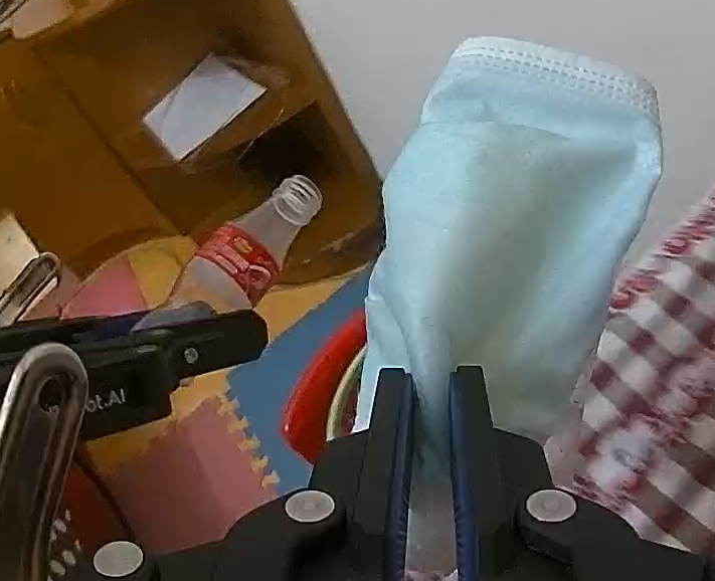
Depth reading at the bottle @ (242,256) in millimeters? Just the number.
Answer: 212
Depth reading at the pale blue face mask @ (514,234) in millimeters? Just the number.
Answer: 117
Depth reading at the spot at pixel (675,307) in millimeters? Just the number.
Answer: 243
Depth reading at the spot at pixel (445,312) in millimeters? Just the number.
Answer: 117
Depth reading at the spot at pixel (378,0) in millimeters? Just the number.
Answer: 657
